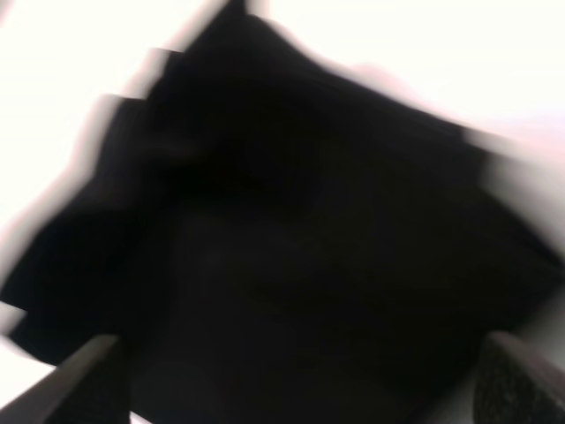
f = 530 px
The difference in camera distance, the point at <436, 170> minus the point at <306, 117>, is -0.034 m.
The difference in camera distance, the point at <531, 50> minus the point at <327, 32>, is -0.057 m.
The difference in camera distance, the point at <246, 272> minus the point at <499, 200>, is 0.049 m.
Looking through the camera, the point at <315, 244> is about 0.233 m away.
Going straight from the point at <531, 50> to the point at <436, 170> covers 0.054 m.
